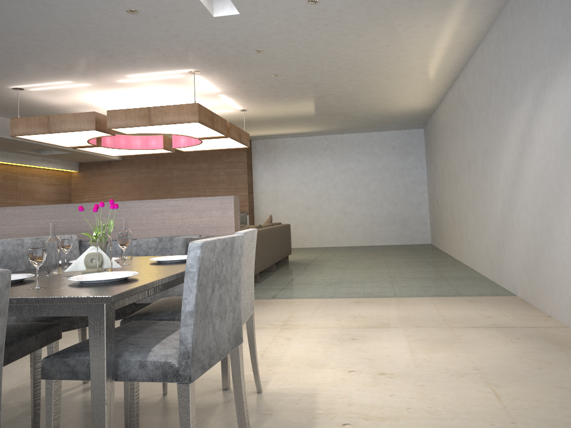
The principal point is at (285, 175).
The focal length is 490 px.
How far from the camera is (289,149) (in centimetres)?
1125

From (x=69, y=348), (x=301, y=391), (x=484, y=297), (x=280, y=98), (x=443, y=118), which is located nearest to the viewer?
(x=69, y=348)

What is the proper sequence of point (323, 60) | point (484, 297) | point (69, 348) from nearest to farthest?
point (69, 348) → point (484, 297) → point (323, 60)

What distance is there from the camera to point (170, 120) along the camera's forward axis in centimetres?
571

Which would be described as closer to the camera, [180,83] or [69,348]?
[69,348]

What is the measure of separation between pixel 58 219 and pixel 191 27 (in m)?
2.46

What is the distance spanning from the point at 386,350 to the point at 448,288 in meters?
2.28

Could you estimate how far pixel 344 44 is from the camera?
5.02 meters

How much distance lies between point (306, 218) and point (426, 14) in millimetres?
7195

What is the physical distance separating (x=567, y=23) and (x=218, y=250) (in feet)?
8.76

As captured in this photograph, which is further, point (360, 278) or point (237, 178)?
point (237, 178)

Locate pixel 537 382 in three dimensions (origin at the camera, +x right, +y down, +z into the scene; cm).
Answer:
(116, 95, 227)

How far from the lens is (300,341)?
3.15m

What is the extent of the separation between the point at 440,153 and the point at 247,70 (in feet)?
13.7

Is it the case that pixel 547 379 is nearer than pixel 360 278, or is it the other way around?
pixel 547 379

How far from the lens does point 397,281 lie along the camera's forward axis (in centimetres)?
551

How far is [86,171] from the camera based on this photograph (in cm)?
1154

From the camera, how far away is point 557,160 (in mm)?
3252

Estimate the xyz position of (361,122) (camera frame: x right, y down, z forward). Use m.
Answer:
(1.49, -1.03, 9.63)

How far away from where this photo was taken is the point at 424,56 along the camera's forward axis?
5527mm

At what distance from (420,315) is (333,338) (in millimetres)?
901

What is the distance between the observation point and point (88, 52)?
194 inches

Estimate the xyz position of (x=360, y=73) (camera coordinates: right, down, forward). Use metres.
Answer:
(0.93, -1.27, 6.12)
